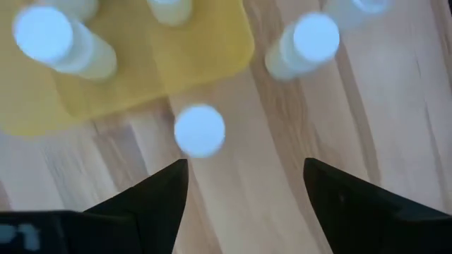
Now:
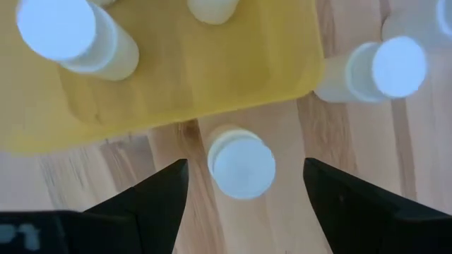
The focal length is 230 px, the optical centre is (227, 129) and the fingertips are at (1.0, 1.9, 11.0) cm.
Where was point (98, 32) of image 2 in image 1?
[75, 39]
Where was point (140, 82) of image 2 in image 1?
[120, 80]
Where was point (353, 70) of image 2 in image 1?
[285, 46]
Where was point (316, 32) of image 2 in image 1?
[245, 20]
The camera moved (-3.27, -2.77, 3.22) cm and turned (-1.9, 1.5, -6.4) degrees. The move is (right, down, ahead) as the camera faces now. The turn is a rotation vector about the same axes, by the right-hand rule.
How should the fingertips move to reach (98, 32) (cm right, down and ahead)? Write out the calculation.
Match in image 1: (75, 39)
Lens distortion: small
Corrected for the turn = (75, 39) rotated by (1.9, -1.5, 6.4) degrees = (76, 11)
Parallax in x = 76 - 98 = -22 px
Pixels from centre = 76 - 227 = -151 px
Depth = (focal length * move right - pixels from centre * move ahead) / parallax = (230 * (-3.27) - (-151) * 3.22) / (-22) = (-752.1 - (-486.22)) / (-22) = -265.88 / (-22) = 12.1 cm
Right of the camera = (x - centre x) * depth / focal length = (98 - 227) * 12.1 / 230 = -6.8 cm
Down from the camera = (y - centre y) * depth / focal length = (32 - 129) * 12.1 / 230 = -5.1 cm
From the fingertips = (right, down, depth) - fingertips = (-6.8, -5.1, 12.1) - (1.0, 1.9, 11.0) = (-7.8, -7.0, 1.1) cm
Between the fingers? no
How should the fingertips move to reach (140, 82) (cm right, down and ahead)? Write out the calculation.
Match in image 1: (120, 80)
Lens distortion: small
Corrected for the turn = (120, 80) rotated by (1.9, -1.5, 6.4) degrees = (118, 59)
Parallax in y = 59 - 82 = -23 px
Pixels from centre = 59 - 129 = -70 px
Depth = (focal length * move down - pixels from centre * move ahead) / parallax = (230 * (-2.77) - (-70) * 3.22) / (-23) = (-637.1 - (-225.4)) / (-23) = -411.7 / (-23) = 17.9 cm
Right of the camera = (x - centre x) * depth / focal length = (140 - 227) * 17.9 / 230 = -6.8 cm
Down from the camera = (y - centre y) * depth / focal length = (82 - 129) * 17.9 / 230 = -3.7 cm
From the fingertips = (right, down, depth) - fingertips = (-6.8, -3.7, 17.9) - (1.0, 1.9, 11.0) = (-7.8, -5.6, 6.9) cm
Between the fingers? no
